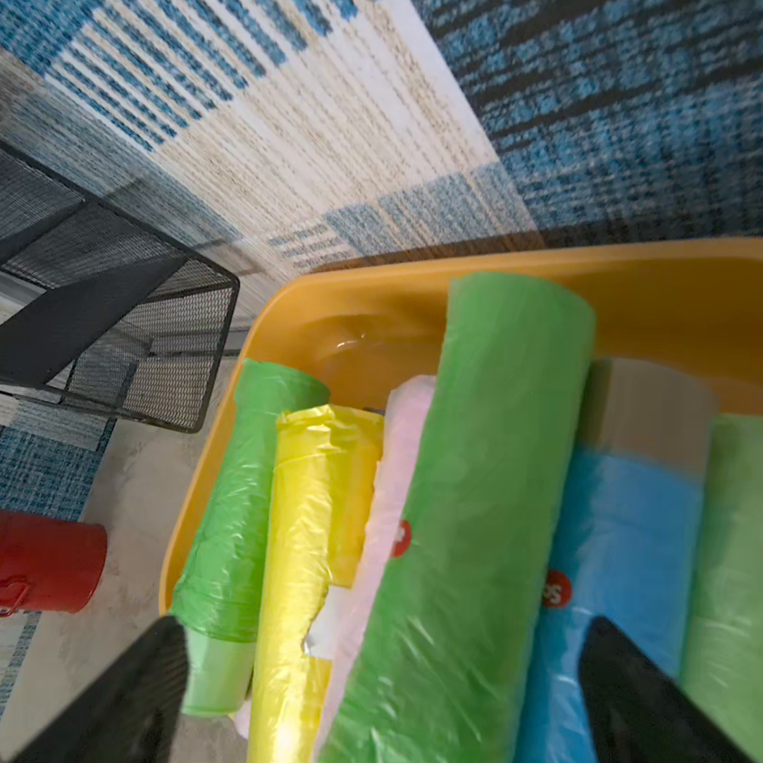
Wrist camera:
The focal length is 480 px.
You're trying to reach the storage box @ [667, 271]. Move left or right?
right
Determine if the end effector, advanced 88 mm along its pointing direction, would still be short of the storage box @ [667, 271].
yep
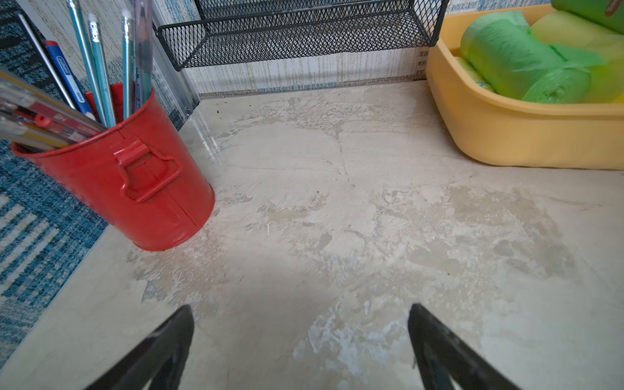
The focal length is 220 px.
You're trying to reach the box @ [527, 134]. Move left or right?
right
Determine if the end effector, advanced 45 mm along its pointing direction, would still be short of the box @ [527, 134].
yep
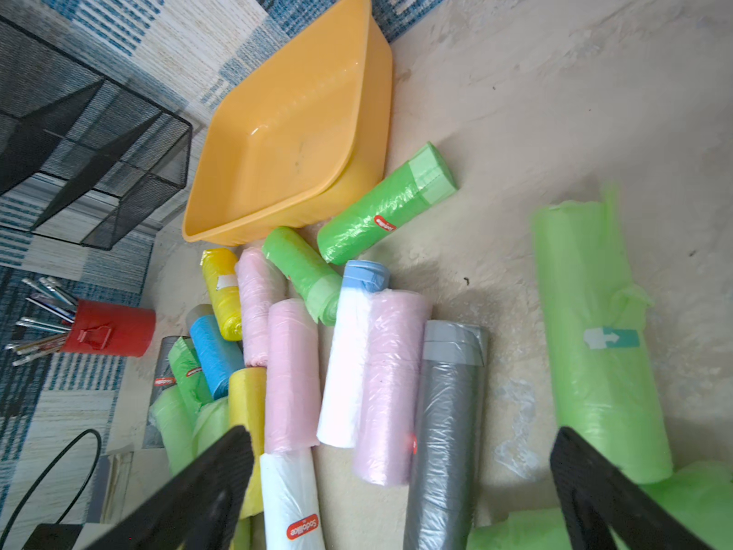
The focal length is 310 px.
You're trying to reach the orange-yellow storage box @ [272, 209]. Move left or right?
left
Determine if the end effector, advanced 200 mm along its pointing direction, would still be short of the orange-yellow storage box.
yep
